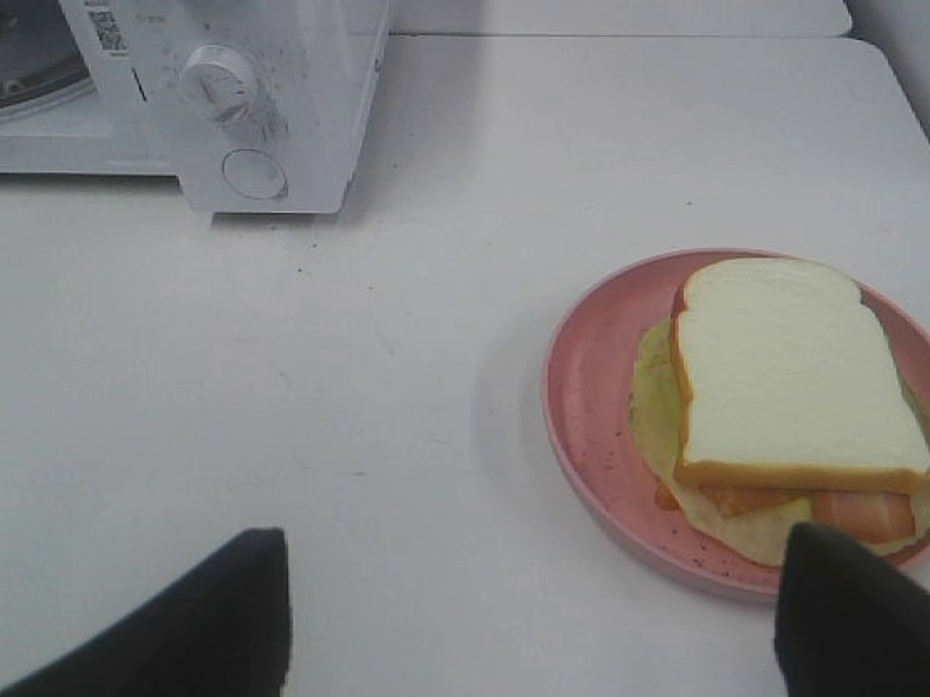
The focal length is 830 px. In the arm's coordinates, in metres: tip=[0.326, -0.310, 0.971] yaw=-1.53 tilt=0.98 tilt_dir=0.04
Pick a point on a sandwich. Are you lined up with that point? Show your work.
Sandwich: at (795, 377)
Spot straight below the gripper: below the image
Gap right in the image ≈ 0.128 m
Gap up in the image ≈ 0.177 m
Image right, in the arm's axes = (cos(yaw), sin(yaw)) = (cos(-1.53), sin(-1.53)) = (0.041, -0.999)
Image up, in the arm's axes = (-sin(yaw), cos(yaw)) = (0.999, 0.041)
Move = gap right * image right + gap up * image up = 0.128 * (0.041, -0.999) + 0.177 * (0.999, 0.041) = (0.182, -0.121) m
Goal = tip + move = (0.326, -0.310) + (0.182, -0.121) = (0.508, -0.431) m
Length of the move = sqrt(0.182^2 + (-0.121)^2) = 0.219 m
Lined up (within 0.02 m)? 0.219 >= 0.02, so no
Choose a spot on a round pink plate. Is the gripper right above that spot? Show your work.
Round pink plate: at (577, 421)
Spot straight below the gripper: below the image
Gap right in the image ≈ 0.030 m
Gap up in the image ≈ 0.179 m
Image right, in the arm's axes = (cos(yaw), sin(yaw)) = (cos(-1.53), sin(-1.53)) = (0.041, -0.999)
Image up, in the arm's axes = (-sin(yaw), cos(yaw)) = (0.999, 0.041)
Move = gap right * image right + gap up * image up = 0.030 * (0.041, -0.999) + 0.179 * (0.999, 0.041) = (0.180, -0.023) m
Goal = tip + move = (0.326, -0.310) + (0.180, -0.023) = (0.506, -0.333) m
Length of the move = sqrt(0.180^2 + (-0.023)^2) = 0.181 m
Lined up (within 0.02 m)? 0.181 >= 0.02, so no
